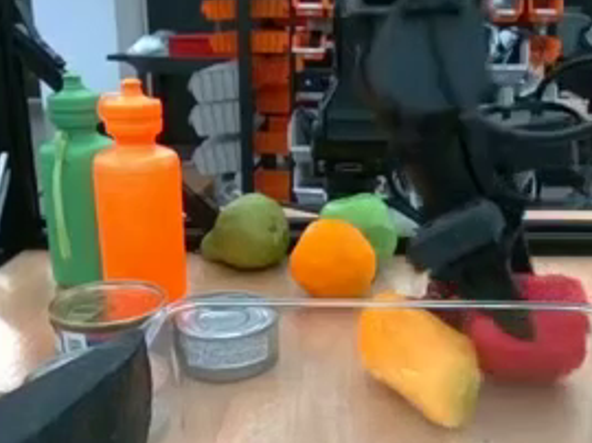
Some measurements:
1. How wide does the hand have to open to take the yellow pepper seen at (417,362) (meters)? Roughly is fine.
Around 0.06 meters across.
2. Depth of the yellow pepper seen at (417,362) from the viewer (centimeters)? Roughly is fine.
Roughly 45 centimeters from the viewpoint.
